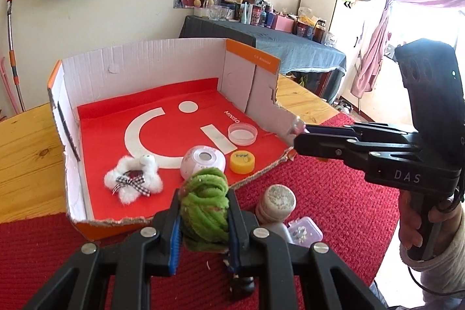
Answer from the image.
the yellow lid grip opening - 2.8 centimeters.
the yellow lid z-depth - 22.5 centimeters.
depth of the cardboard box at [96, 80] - 25.3 centimeters.
